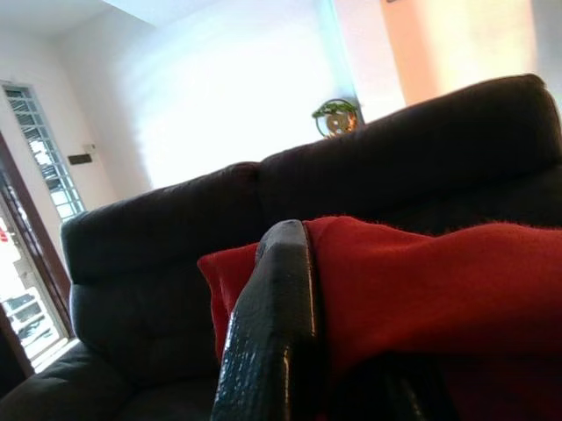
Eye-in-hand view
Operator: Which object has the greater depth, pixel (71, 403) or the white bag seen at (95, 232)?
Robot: not in frame
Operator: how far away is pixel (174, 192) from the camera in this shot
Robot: 97.2 cm
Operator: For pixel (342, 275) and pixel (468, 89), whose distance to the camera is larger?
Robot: pixel (468, 89)
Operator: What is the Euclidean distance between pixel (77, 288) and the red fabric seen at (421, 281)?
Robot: 119.3 cm
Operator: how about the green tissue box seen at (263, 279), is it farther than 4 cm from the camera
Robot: not in frame
